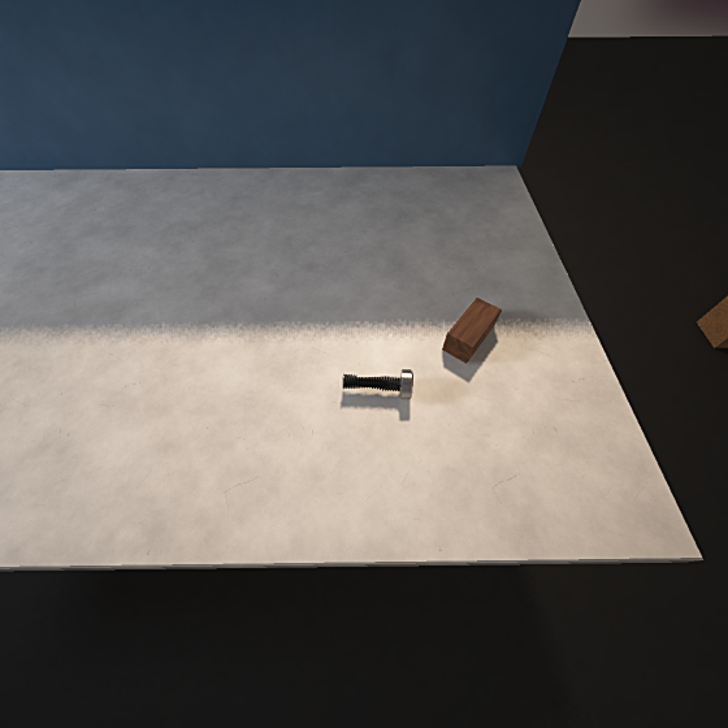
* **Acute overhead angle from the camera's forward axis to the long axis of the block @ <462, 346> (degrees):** 38
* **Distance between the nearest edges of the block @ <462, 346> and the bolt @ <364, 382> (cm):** 6.9
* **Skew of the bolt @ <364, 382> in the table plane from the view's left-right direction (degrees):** 3
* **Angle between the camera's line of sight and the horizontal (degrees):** 56
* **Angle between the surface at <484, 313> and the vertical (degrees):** 90
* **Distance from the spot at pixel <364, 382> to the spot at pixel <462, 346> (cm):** 13.7
